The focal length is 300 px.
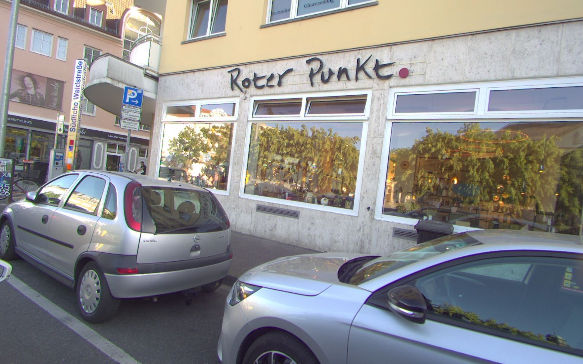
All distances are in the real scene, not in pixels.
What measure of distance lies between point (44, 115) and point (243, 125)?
856 inches

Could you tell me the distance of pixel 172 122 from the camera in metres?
9.44

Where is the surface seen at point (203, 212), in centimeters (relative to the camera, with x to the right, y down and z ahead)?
(-114, 28, 385)

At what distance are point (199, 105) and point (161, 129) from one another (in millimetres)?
1779

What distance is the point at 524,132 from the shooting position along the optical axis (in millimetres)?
5863

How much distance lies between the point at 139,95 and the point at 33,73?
20.8 m

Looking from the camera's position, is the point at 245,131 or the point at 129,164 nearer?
the point at 245,131

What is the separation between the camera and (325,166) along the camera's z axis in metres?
12.1

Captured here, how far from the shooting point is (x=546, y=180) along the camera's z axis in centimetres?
821

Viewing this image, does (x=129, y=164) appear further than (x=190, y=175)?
Yes

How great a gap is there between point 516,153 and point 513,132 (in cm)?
692

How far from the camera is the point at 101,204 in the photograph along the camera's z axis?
353cm

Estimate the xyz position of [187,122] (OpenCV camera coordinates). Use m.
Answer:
(-3.23, -1.98, 9.14)

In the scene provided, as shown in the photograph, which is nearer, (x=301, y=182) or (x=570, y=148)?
(x=570, y=148)

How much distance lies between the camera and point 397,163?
11.1 metres

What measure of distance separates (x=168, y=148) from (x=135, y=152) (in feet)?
58.7

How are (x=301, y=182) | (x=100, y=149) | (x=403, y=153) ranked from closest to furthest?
(x=403, y=153)
(x=301, y=182)
(x=100, y=149)

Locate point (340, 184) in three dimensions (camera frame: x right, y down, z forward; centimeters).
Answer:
(377, -45, 2368)

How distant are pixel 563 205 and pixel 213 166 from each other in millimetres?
8497

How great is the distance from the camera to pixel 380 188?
20.0ft

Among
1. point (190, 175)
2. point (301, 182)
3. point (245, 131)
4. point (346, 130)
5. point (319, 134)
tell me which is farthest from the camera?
point (301, 182)

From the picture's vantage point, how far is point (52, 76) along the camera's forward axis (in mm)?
21673

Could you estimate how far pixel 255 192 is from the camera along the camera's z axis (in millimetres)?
8620
